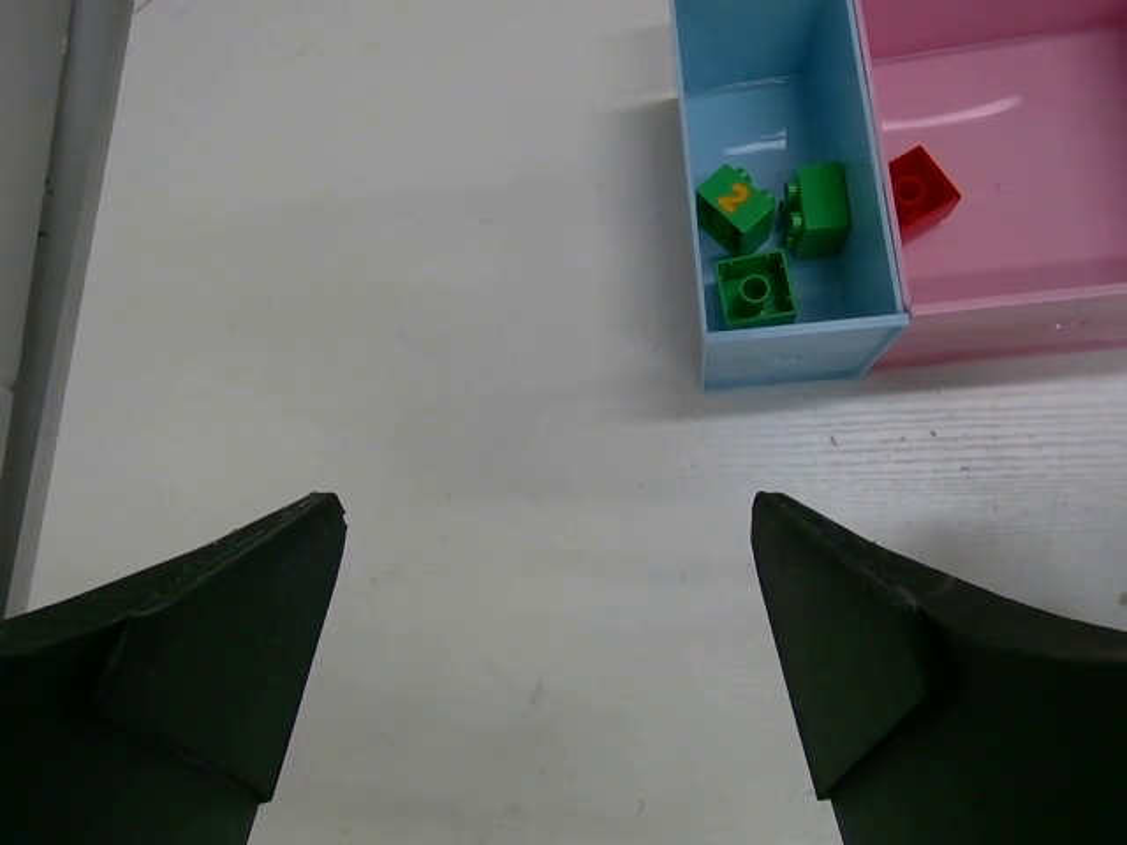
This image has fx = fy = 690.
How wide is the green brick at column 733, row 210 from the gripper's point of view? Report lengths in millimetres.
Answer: 41
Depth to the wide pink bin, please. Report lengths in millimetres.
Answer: 333
